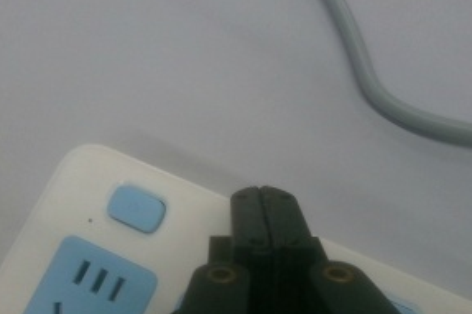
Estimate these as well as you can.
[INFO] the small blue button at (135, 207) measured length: 18 mm.
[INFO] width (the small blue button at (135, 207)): 12 mm.
